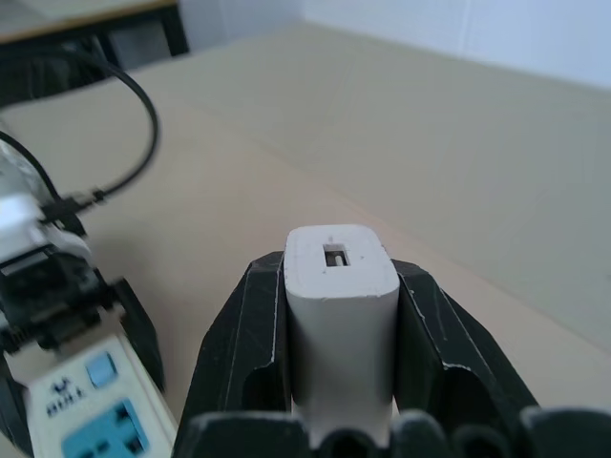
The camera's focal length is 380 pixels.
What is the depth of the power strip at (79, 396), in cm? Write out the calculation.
Actual span ≈ 7.1 cm
Opposite edges: (25, 396), (160, 396)
Span in pixels = 160 − 25 = 135 px
Distance = focal length × actual span / span in pixels = 380 × 7.1 / 135 = 20.0 cm
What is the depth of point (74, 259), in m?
0.217
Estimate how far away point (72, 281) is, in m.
0.216
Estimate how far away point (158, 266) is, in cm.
30.4
